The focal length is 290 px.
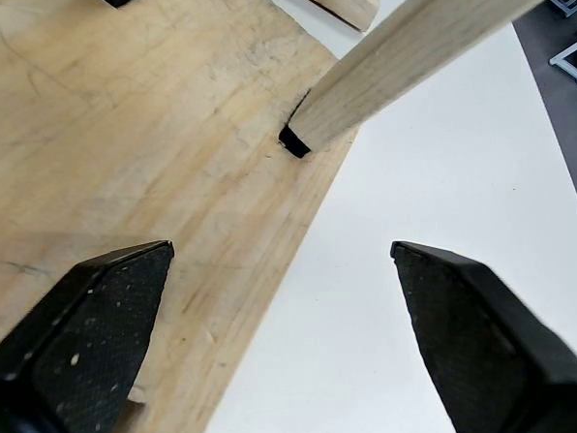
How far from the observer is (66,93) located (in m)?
0.114

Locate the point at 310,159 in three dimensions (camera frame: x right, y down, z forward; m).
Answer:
(0.011, -0.029, 0.154)

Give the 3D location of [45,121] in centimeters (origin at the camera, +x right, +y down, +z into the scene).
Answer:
(-8.8, -3.4, 10.8)

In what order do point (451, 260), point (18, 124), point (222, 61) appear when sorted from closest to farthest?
point (451, 260)
point (18, 124)
point (222, 61)

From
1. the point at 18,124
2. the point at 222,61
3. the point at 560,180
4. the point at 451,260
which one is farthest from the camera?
the point at 560,180

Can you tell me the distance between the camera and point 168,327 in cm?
10.0

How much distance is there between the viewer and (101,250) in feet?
0.330

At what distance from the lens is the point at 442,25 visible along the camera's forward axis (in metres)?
0.095

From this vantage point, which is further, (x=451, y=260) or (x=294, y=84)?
(x=294, y=84)

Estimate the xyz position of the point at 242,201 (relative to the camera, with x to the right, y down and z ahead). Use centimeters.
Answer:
(-2.0, -0.7, 12.9)

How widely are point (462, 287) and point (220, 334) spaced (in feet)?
0.267

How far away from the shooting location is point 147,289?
0.082m

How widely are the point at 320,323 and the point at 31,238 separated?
0.108m

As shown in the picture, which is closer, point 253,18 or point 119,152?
point 119,152

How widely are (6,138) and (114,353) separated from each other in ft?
0.290

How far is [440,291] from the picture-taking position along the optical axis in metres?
0.072

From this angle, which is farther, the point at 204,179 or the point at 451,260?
the point at 204,179

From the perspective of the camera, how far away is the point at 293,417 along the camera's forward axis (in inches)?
4.25

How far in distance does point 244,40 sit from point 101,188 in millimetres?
110

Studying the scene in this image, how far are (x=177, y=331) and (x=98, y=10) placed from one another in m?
0.142

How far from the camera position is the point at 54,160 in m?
0.104

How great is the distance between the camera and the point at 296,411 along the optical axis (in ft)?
0.358

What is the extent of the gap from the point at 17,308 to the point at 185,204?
6.0 centimetres
